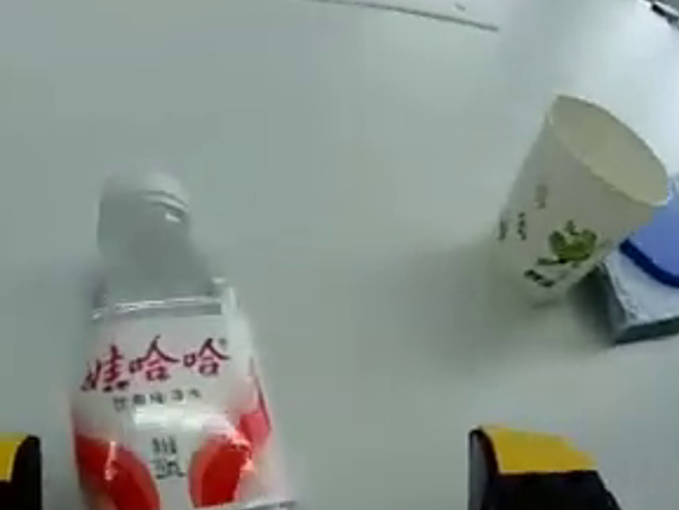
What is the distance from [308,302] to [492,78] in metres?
0.28

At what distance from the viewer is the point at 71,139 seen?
0.21 meters

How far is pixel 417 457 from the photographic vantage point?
0.549 ft

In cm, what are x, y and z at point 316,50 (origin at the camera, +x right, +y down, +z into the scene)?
(-1.3, -13.9, 32.0)

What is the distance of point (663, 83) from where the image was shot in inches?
23.20

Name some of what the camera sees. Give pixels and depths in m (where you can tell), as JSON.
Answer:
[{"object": "clear water bottle", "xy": [177, 450]}, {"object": "paper cup", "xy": [572, 193], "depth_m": 0.181}]

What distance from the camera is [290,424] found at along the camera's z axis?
0.531ft

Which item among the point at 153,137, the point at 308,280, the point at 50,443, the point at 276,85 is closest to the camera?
the point at 50,443

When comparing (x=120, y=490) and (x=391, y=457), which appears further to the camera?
(x=391, y=457)

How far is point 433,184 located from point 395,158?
0.03m

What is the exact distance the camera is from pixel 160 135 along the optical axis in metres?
0.23

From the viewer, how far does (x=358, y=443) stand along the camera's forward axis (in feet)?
0.54

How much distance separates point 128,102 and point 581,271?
24.1 cm

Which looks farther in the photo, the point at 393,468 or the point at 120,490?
the point at 393,468

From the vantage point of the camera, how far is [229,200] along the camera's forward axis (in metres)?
0.21

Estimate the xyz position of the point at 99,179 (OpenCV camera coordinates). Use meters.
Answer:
(-0.105, -0.033, 0.199)

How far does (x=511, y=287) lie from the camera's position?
0.762 ft

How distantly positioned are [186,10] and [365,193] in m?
0.20
